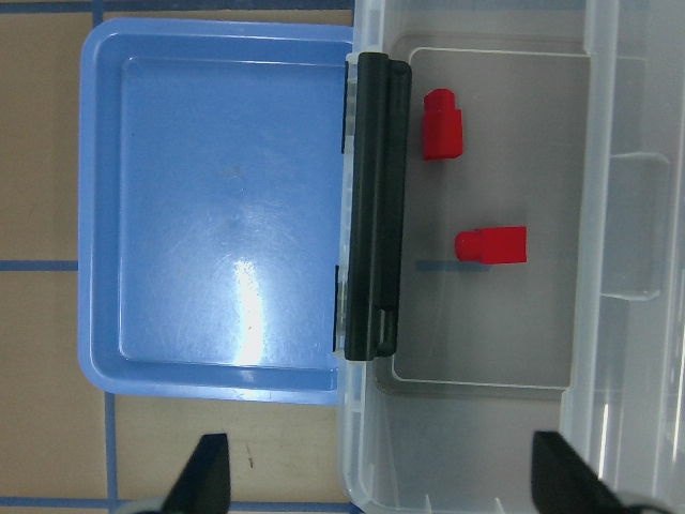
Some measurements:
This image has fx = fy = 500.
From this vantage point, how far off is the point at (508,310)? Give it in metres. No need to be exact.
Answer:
0.47 metres
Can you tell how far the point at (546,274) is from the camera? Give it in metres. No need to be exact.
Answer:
0.46 metres
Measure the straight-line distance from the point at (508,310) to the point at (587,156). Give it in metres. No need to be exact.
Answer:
0.16 metres
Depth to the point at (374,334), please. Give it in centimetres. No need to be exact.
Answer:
29 centimetres
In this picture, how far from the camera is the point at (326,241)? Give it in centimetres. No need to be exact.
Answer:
46 centimetres
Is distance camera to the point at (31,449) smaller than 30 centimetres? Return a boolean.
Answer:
false
